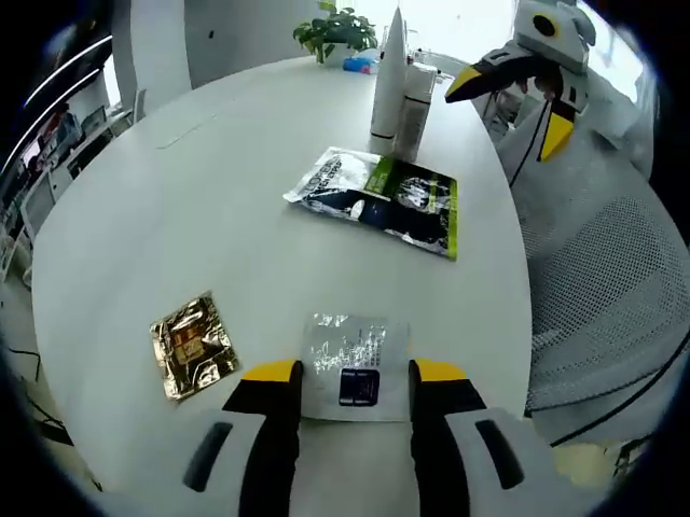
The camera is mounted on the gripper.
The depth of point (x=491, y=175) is 0.27 meters.
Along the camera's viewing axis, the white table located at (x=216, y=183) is 0.22 meters out.
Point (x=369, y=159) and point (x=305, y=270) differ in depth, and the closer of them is point (x=305, y=270).
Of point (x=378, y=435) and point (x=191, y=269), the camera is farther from point (x=191, y=269).
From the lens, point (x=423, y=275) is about 0.17 meters away.
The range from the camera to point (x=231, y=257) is 0.17 meters.
